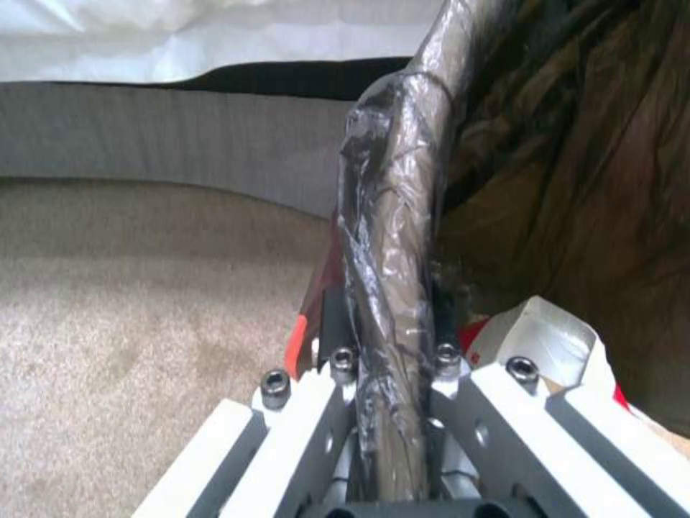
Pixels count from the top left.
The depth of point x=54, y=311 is eighteen inches.
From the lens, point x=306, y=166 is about twenty-one inches away.
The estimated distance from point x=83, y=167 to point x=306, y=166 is fifteen inches.
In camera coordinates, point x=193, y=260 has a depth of twenty-one inches.
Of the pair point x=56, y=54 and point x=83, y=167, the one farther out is point x=83, y=167.
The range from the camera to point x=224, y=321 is nineteen inches.
